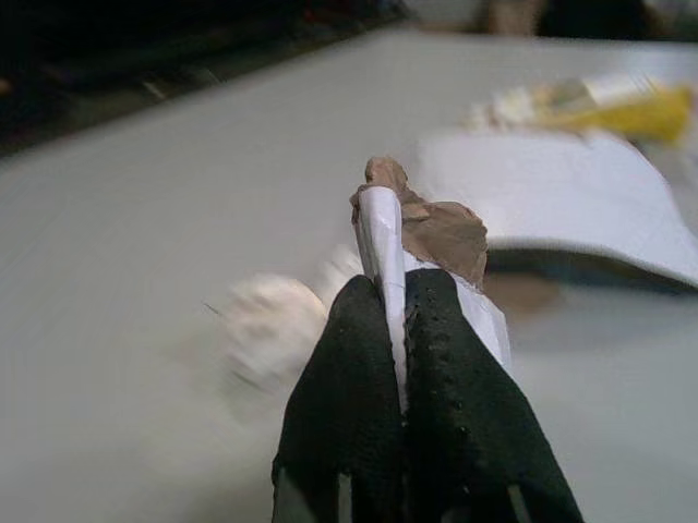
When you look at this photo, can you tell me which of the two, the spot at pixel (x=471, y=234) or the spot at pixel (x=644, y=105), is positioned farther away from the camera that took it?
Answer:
In terms of distance to the camera, between the spot at pixel (x=471, y=234) and the spot at pixel (x=644, y=105) the larger belongs to the spot at pixel (x=644, y=105).
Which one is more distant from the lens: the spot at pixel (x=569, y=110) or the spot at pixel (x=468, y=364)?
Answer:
Comparing the spot at pixel (x=569, y=110) with the spot at pixel (x=468, y=364), the object at greater depth is the spot at pixel (x=569, y=110).
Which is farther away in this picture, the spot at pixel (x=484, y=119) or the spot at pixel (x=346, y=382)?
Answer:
Out of the spot at pixel (x=484, y=119) and the spot at pixel (x=346, y=382), the one further from the camera is the spot at pixel (x=484, y=119).
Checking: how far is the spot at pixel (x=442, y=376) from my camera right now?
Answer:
Relative to the camera, the spot at pixel (x=442, y=376) sits at a depth of 2.4 in.
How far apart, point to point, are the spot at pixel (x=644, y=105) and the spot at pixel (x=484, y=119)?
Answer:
distance from the spot at pixel (x=644, y=105) to the spot at pixel (x=484, y=119) is roughly 5.7 in
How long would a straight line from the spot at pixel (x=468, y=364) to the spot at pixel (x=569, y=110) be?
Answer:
The straight-line distance between the spot at pixel (x=468, y=364) and the spot at pixel (x=569, y=110) is 16.9 in.
